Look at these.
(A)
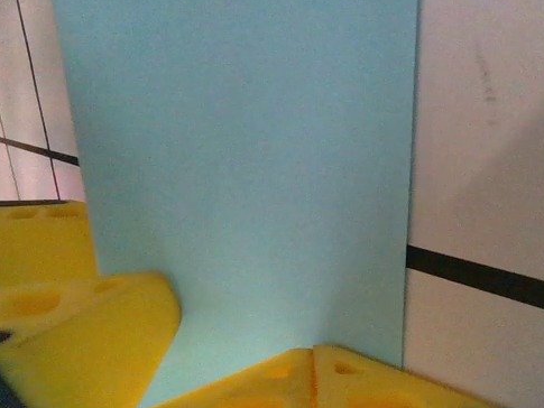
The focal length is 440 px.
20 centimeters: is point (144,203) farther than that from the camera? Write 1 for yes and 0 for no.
0

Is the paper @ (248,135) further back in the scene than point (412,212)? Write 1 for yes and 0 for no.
1

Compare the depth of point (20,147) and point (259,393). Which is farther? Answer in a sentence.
Between point (20,147) and point (259,393), the more distant from the lens is point (20,147).

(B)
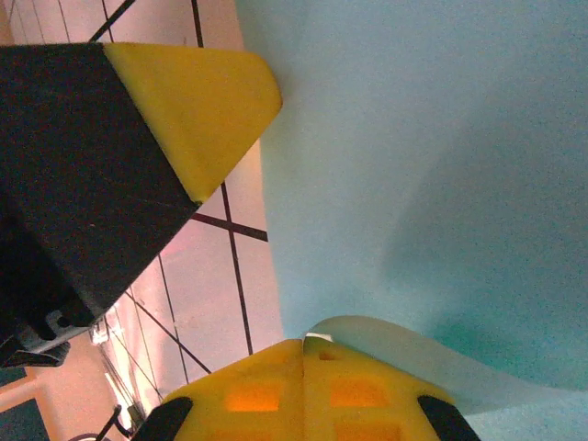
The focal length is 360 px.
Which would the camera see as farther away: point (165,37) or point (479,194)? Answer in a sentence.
Of point (165,37) and point (479,194), the camera is farther from point (165,37).

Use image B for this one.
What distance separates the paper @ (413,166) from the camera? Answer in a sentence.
The distance from the camera to the paper @ (413,166) is 7.7 centimeters.

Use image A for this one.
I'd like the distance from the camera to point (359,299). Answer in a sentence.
Point (359,299) is at a depth of 8.1 centimeters.

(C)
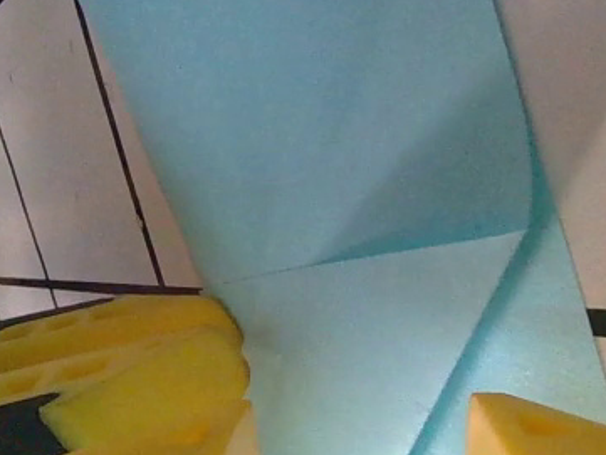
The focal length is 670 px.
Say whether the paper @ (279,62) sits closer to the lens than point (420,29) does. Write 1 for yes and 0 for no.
0

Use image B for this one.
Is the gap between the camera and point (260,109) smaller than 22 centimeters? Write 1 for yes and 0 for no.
1

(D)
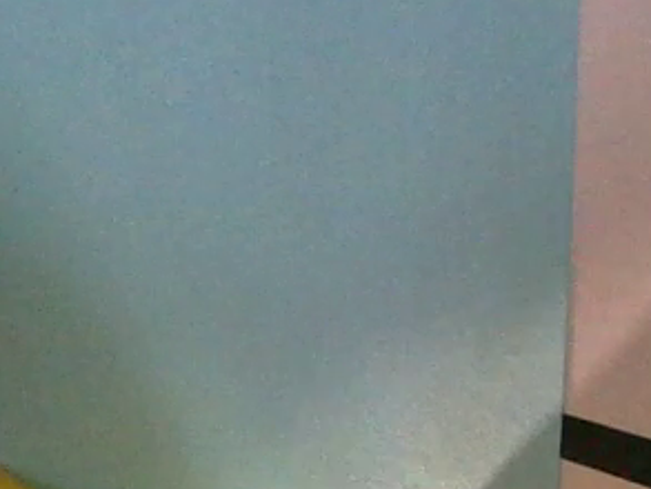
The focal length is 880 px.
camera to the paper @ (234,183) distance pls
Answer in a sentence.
The paper @ (234,183) lies at roughly 9.4 centimeters from the camera.

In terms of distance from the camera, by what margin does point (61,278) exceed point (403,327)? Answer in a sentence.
Compared with point (403,327), point (61,278) is farther from the lens by 5.4 centimeters.

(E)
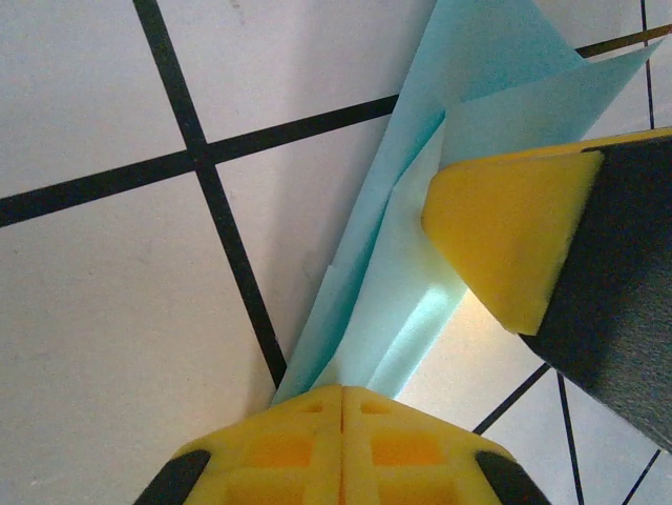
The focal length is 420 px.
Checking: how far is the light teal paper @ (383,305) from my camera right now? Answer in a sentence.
From where the picture was taken, the light teal paper @ (383,305) is about 10.2 centimeters away.

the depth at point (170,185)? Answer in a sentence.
In camera coordinates, point (170,185) has a depth of 7.4 centimeters.

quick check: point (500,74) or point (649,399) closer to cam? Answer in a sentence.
Between point (500,74) and point (649,399), the one that comes first in depth is point (649,399).

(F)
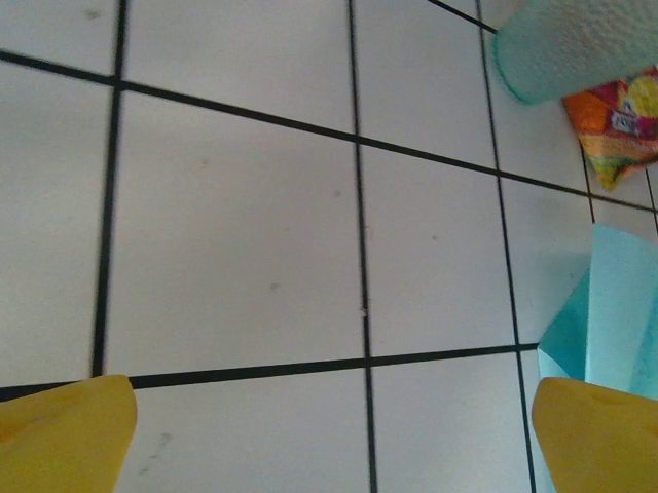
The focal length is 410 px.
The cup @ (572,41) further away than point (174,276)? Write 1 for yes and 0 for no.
1

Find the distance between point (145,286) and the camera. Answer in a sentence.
The depth of point (145,286) is 13.3 centimeters.

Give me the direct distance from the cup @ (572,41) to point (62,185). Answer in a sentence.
The distance separating the cup @ (572,41) and point (62,185) is roughly 24.5 centimeters.

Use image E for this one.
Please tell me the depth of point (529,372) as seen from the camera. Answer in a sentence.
The depth of point (529,372) is 14.2 centimeters.

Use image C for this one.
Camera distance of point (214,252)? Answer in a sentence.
The distance between the lens and point (214,252) is 15.9 centimeters.

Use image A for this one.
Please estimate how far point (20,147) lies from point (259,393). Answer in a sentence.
The distance from point (20,147) to point (259,393) is 25.4 centimeters.

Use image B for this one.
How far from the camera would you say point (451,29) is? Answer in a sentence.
As far as I can tell, point (451,29) is 6.4 centimeters from the camera.

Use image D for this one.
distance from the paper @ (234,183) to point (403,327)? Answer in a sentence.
Point (403,327) lies at a distance from the paper @ (234,183) of about 2.6 centimeters.

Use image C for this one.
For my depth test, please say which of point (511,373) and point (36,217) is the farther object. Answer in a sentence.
Between point (511,373) and point (36,217), the one lying at greater depth is point (36,217).

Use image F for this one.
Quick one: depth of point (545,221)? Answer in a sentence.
Point (545,221) appears at a camera distance of 25.4 centimeters.

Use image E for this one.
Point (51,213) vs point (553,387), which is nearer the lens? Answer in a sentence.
Of point (51,213) and point (553,387), the one in front from the camera's view is point (51,213).

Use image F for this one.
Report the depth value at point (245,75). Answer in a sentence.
Measured from the camera, point (245,75) is 16.5 centimeters away.

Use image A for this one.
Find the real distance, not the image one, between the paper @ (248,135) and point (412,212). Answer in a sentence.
Measured in 3D, the distance from the paper @ (248,135) to point (412,212) is 3.7 centimeters.

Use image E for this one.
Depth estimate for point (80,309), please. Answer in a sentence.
Point (80,309) appears at a camera distance of 6.8 centimeters.

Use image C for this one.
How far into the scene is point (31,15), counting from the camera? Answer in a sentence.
Along the camera's viewing axis, point (31,15) is 20.2 centimeters out.

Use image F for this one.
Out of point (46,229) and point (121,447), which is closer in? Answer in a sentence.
Between point (46,229) and point (121,447), the one more in the foreground is point (121,447).

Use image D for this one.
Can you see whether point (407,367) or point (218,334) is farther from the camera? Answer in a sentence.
When point (407,367) and point (218,334) are compared by camera distance, the farther is point (218,334).

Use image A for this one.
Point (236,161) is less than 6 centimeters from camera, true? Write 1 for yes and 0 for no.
0

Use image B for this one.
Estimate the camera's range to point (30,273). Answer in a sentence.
Point (30,273) has a depth from the camera of 7.6 centimeters.

